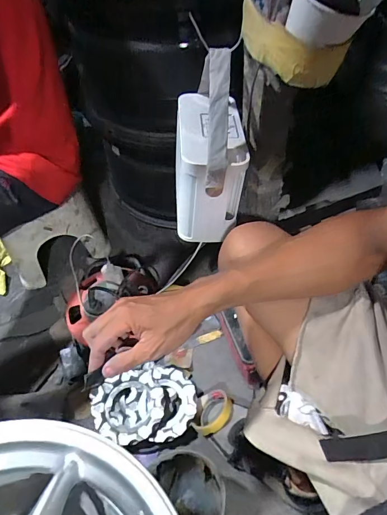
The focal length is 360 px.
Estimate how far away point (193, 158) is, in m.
0.523
